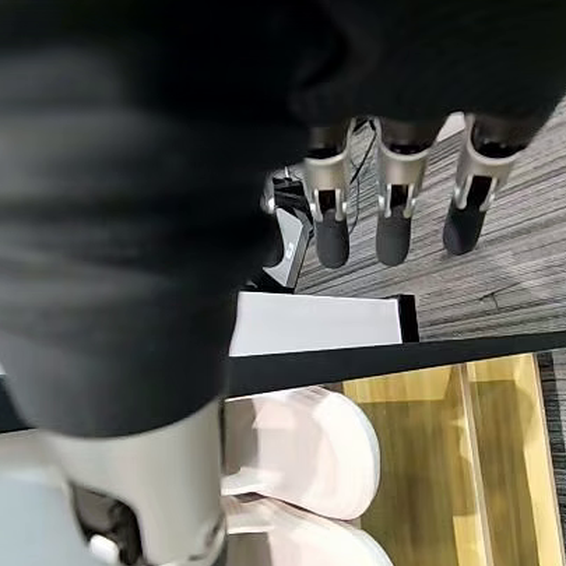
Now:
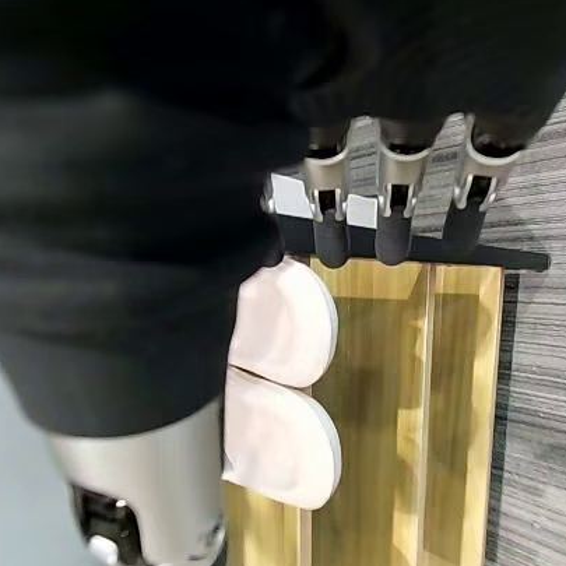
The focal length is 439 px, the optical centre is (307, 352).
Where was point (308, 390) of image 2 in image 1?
[356, 522]
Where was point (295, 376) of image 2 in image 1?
[342, 508]
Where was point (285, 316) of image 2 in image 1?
[324, 444]
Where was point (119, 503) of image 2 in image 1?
on the gripper
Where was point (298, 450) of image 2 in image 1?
out of view
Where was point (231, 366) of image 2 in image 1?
[273, 498]
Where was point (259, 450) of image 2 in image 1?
out of view
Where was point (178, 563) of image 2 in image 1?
on the gripper
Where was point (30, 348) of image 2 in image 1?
on the gripper
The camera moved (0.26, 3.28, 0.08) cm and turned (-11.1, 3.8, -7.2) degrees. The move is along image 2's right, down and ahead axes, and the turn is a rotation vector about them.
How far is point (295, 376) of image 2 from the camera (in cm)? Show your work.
In image 1: (342, 508)
Lens distortion: small
Without the rotation = (342, 508) rotated by (11.1, -3.8, 7.2) degrees = (298, 418)
Shift in y = 418 − 376 = 42 px
Pixels from centre = 418 − 352 = 66 px
Depth = (focal length × move down − pixels from centre × move ahead) / shift = (439 × 3.28 − 66 × 0.08) / 42 = (1439.92 − 5.28) / 42 = 1434.64 / 42 = 34.2 cm
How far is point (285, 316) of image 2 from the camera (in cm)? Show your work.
In image 1: (324, 444)
Lens distortion: small
Without the rotation = (324, 444) rotated by (11.1, -3.8, 7.2) degrees = (289, 357)
Shift in y = 357 − 316 = 41 px
Pixels from centre = 357 − 352 = 5 px
Depth = (focal length × move down − pixels from centre × move ahead) / shift = (439 × 3.28 − 5 × 0.08) / 41 = (1439.92 − 0.4) / 41 = 1439.52 / 41 = 35.1 cm
